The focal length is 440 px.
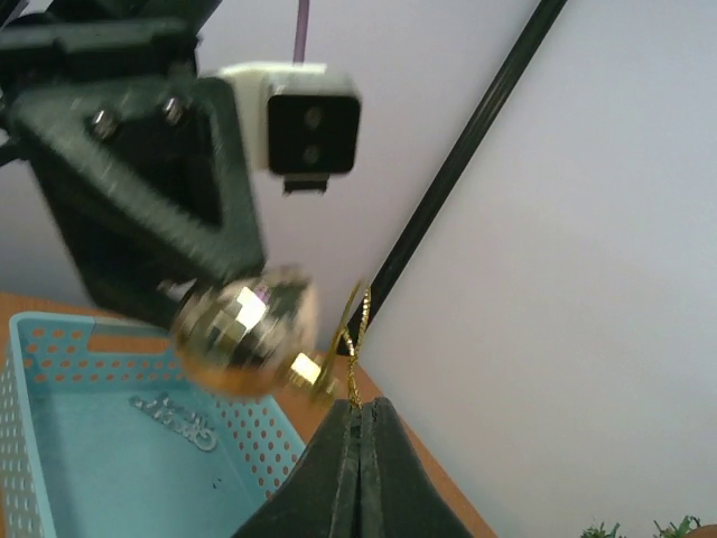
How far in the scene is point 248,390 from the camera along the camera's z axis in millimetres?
112

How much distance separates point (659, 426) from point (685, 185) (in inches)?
11.99

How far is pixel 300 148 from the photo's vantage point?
196mm

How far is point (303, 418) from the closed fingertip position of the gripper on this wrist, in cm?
53.3

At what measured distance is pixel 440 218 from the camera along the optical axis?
0.833 metres

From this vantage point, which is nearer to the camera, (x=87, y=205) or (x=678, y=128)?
(x=87, y=205)

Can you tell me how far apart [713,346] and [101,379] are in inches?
26.25

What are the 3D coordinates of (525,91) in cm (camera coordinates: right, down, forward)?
(29.6, -30.9, 76.7)

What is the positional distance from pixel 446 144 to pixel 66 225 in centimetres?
75.2

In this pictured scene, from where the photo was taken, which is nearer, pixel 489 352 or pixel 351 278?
pixel 489 352

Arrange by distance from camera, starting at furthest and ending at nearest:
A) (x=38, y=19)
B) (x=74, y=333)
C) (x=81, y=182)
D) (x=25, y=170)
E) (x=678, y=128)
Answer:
1. (x=678, y=128)
2. (x=25, y=170)
3. (x=74, y=333)
4. (x=38, y=19)
5. (x=81, y=182)

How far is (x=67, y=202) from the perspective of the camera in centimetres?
13.2

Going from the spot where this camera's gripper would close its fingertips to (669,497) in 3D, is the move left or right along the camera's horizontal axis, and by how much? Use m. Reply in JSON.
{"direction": "right", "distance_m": 0.353}

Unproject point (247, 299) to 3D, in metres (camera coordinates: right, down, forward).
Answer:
(-0.027, 0.008, 0.108)

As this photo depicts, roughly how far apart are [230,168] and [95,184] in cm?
3.7

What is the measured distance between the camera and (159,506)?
365mm

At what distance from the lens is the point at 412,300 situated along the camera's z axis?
0.829 metres

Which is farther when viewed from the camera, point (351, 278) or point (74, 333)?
point (351, 278)

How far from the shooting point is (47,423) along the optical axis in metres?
0.376

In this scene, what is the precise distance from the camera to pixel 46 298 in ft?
1.877

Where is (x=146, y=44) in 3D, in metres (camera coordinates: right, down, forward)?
(-0.070, -0.074, 0.144)

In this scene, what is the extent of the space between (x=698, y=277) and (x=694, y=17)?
1.211ft

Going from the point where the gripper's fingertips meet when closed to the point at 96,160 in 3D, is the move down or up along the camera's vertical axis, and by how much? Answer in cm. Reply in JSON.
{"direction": "up", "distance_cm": 6.3}

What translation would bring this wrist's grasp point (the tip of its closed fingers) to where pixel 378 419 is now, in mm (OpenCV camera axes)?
(2, -5, -16)

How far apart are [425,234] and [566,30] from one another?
423mm

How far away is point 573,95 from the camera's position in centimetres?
70.1

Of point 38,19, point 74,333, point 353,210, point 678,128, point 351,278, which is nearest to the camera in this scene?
point 38,19
